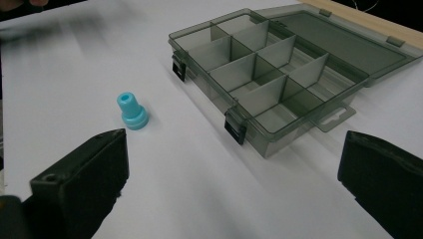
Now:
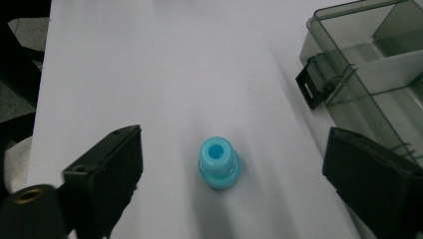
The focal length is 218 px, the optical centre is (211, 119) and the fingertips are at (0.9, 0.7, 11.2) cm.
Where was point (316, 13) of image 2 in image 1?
[170, 36]
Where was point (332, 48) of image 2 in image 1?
[179, 48]
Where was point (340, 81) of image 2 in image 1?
[185, 61]
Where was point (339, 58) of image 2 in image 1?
[181, 50]
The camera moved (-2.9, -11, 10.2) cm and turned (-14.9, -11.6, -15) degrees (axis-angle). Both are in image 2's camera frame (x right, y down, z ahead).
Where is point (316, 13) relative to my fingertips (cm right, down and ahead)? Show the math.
In image 1: (170, 36)
Lens distortion: small
Corrected for the turn = (170, 36) rotated by (14.9, 11.6, 15) degrees = (246, -40)
Parallax in x = 246 − 316 = -70 px
Pixels from centre = 246 − 211 = 35 px
Depth = (focal length × move right − pixels from centre × move ahead) ÷ parallax = (218 × (-2.9) − 35 × 10.2) ÷ (-70) = (-632.2 − 357) ÷ (-70) = -989.2 ÷ (-70) = 14.1 cm
Right of the camera ≈ 6.9 cm
Down from the camera ≈ -7.0 cm
Offset = (right, down, depth) − fingertips = (6.9, -7.0, 14.1) − (0.9, 0.7, 11.2) = (6.0, -7.7, 2.9) cm
Between the fingers? no
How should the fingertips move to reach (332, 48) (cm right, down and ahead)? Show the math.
In image 1: (179, 48)
Lens distortion: small
Corrected for the turn = (179, 48) rotated by (14.9, 11.6, 15) degrees = (252, -23)
Parallax in x = 252 − 332 = -80 px
Pixels from centre = 252 − 211 = 41 px
Depth = (focal length × move right − pixels from centre × move ahead) ÷ parallax = (218 × (-2.9) − 41 × 10.2) ÷ (-80) = (-632.2 − 418.2) ÷ (-80) = -1050.4 ÷ (-80) = 13.1 cm
Right of the camera = (x − centre x) × depth ÷ focal length = (332 − 211) × 13.1 ÷ 218 = 7.3 cm
Down from the camera = (y − centre y) × depth ÷ focal length = (48 − 119) × 13.1 ÷ 218 = -4.3 cm
Offset = (right, down, depth) − fingertips = (7.3, -4.3, 13.1) − (0.9, 0.7, 11.2) = (6.4, -5.0, 1.9) cm
Between the fingers? no
